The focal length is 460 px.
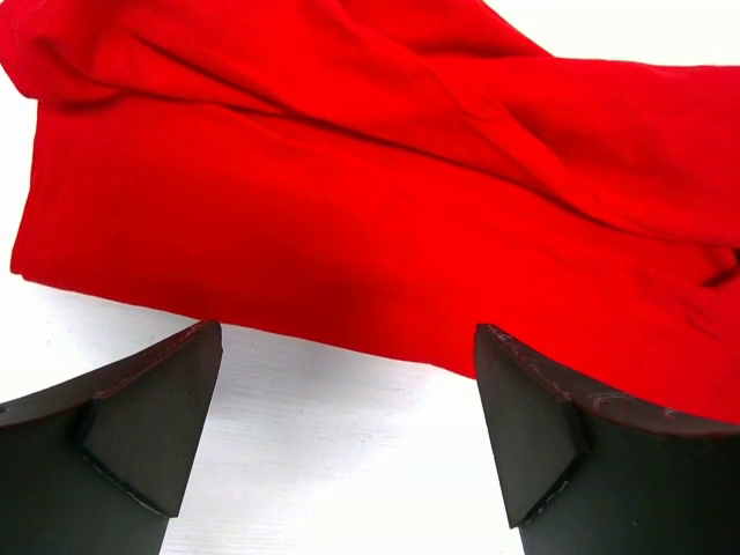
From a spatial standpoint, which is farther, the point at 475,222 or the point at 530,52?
the point at 475,222

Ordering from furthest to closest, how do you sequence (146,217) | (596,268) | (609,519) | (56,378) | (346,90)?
(596,268), (56,378), (146,217), (346,90), (609,519)

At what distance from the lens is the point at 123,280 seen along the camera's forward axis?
0.728 feet

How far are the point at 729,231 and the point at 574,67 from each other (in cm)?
13.7

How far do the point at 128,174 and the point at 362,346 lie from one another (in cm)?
14.6

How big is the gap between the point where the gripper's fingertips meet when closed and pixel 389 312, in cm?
10.4

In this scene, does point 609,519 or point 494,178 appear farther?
point 494,178

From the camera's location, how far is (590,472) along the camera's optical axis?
7.3cm

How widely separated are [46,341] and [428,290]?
200mm

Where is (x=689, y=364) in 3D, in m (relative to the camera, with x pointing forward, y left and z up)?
(0.294, -0.215, -0.054)

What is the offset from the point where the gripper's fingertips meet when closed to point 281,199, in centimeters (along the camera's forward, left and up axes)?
(7.4, 3.4, 5.7)

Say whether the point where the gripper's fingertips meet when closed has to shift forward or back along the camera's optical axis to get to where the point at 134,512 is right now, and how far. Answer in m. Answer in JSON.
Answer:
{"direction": "back", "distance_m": 0.053}

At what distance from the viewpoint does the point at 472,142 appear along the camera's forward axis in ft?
0.714

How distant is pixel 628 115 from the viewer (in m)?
0.218

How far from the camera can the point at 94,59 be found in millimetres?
166

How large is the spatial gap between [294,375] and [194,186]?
0.114 m

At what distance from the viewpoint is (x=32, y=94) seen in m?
0.170

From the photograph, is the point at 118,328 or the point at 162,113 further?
the point at 118,328

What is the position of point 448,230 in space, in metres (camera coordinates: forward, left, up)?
(0.242, -0.046, 0.027)

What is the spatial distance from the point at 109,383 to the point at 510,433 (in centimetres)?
9.3

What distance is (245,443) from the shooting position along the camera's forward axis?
26.6cm

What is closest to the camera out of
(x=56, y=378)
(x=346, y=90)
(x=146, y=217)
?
(x=346, y=90)

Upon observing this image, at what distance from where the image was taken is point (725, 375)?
0.985ft

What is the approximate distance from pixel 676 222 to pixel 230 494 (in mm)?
304

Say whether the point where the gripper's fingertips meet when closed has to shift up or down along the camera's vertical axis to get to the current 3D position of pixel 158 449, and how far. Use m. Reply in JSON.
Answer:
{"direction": "down", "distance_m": 0.023}

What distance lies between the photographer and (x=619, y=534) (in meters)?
0.069

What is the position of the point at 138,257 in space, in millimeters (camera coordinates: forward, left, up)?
(220, 109, 12)
